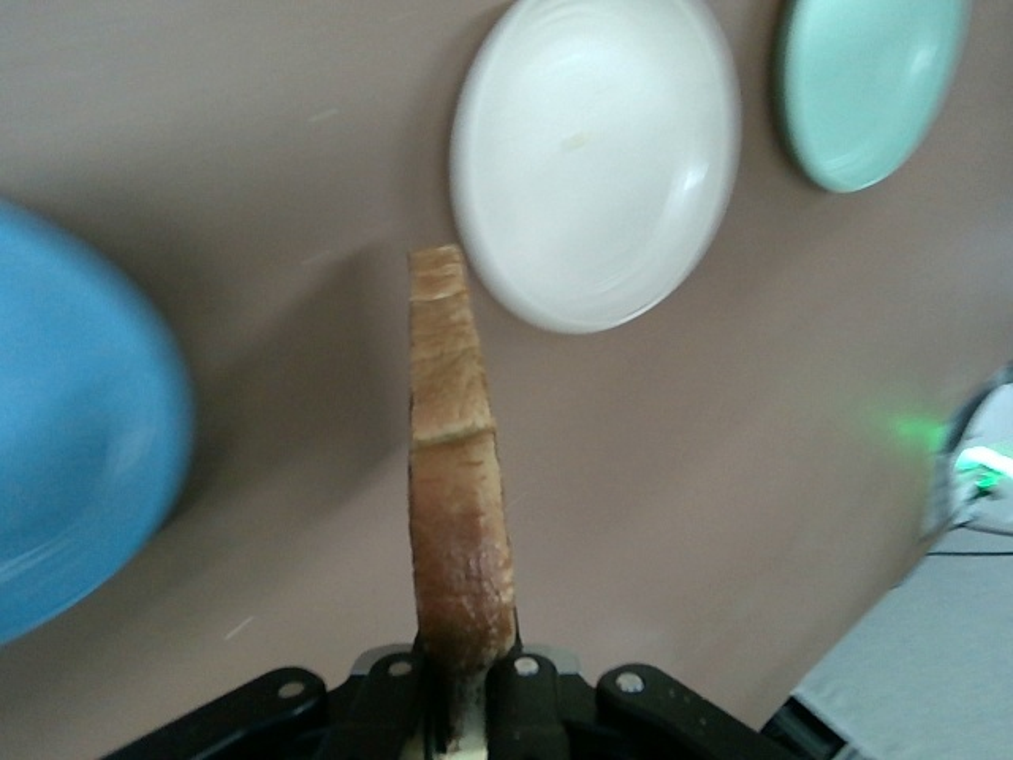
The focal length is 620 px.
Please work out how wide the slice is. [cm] 1.8 cm.
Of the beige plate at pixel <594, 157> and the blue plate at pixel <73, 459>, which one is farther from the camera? The beige plate.
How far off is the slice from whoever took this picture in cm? 11.8 cm.
